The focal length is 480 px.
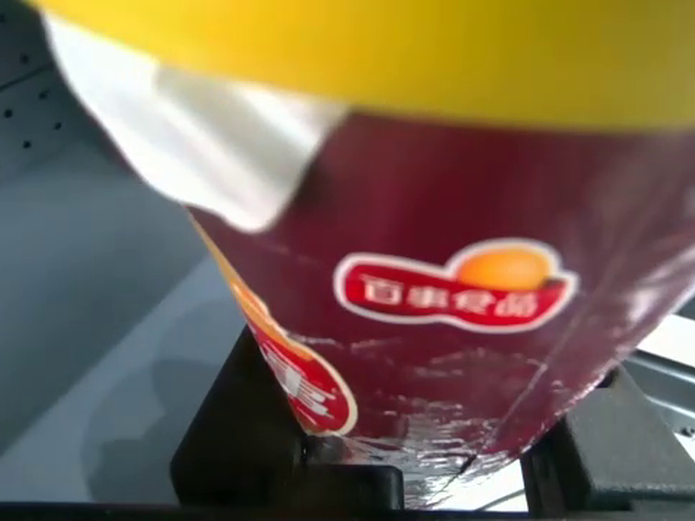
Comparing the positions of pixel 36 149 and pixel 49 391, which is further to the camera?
pixel 36 149

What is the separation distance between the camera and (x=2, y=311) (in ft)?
0.821

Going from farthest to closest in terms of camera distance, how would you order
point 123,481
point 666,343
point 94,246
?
point 666,343 → point 94,246 → point 123,481

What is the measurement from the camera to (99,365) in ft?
0.776

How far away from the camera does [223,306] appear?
267 millimetres

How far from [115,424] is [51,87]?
232 mm

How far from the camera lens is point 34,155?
32.5cm

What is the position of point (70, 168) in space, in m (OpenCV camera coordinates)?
(-0.185, -0.062, 0.324)

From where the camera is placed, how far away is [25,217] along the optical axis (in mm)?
295

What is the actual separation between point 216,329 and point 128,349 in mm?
44

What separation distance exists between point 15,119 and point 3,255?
0.094 m

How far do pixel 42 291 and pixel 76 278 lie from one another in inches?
0.67

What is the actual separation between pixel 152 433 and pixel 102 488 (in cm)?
2.8

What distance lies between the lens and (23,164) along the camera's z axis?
0.322 m

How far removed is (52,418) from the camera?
0.219 m

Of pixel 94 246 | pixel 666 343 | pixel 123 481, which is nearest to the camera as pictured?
pixel 123 481

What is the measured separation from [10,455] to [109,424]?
0.039 meters

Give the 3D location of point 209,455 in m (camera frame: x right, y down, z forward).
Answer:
(-0.019, 0.027, 0.066)

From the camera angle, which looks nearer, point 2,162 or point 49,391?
point 49,391

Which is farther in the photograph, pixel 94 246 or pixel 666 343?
pixel 666 343

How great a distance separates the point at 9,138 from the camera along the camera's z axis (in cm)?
30.9

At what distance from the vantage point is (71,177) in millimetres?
319

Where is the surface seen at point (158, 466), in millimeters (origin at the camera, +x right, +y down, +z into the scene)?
(-83, 91, 210)
